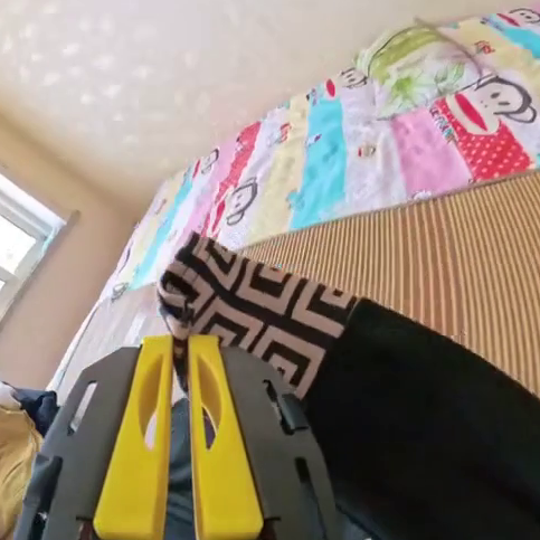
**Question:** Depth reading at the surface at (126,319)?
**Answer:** 32.1 in.

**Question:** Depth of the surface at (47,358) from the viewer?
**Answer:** 46.2 in.

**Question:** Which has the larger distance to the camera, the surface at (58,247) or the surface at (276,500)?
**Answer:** The surface at (58,247).

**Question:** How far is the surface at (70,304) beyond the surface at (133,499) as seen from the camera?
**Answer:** 50.4 in.

